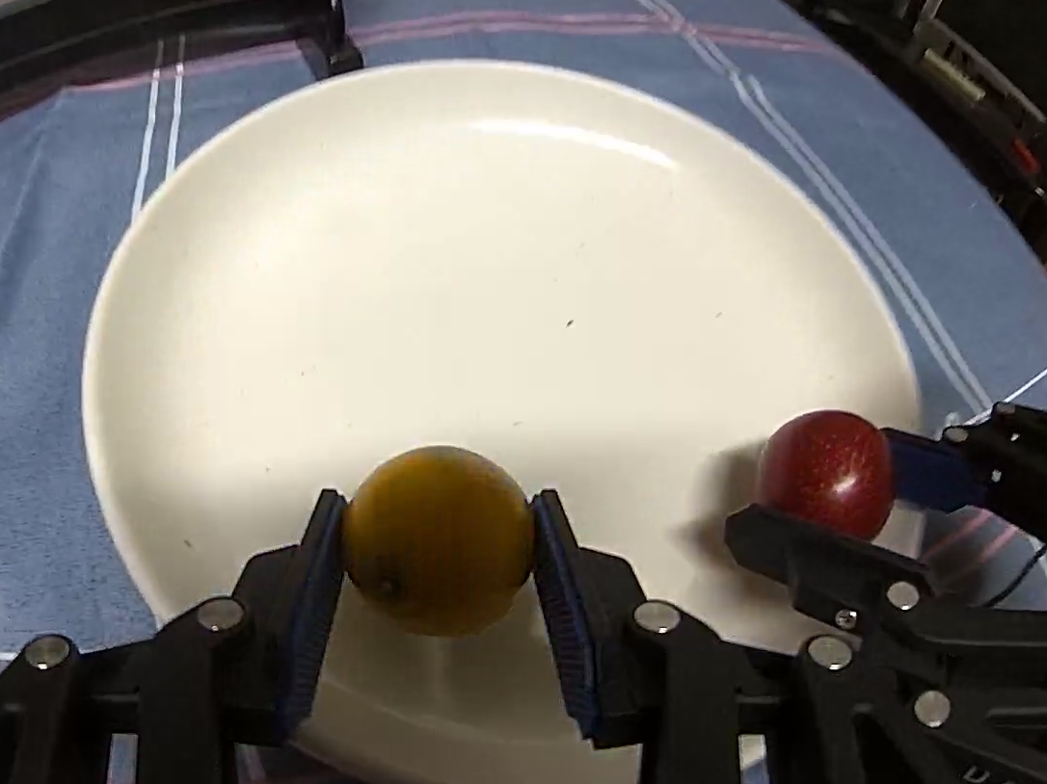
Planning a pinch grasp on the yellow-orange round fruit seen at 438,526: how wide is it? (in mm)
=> 36 millimetres
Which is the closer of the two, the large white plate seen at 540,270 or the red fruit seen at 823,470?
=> the red fruit
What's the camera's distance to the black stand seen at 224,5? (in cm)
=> 24.9 centimetres
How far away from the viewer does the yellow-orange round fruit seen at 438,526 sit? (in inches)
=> 4.0 inches
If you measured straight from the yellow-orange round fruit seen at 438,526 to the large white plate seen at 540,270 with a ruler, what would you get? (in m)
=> 0.119 metres
